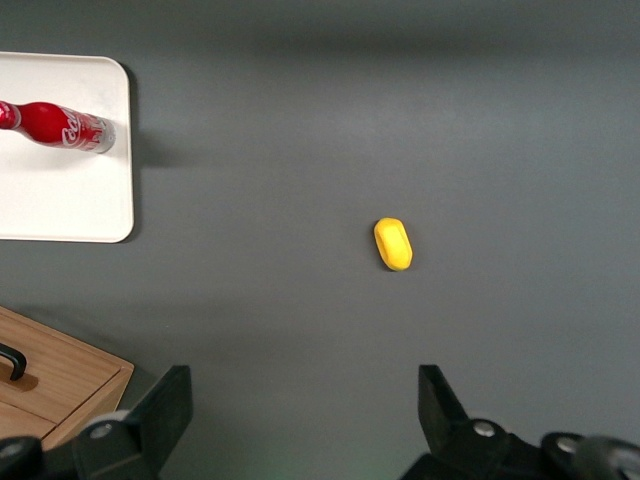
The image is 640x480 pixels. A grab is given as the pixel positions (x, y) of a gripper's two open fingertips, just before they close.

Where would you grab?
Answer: [[371, 249], [411, 235]]

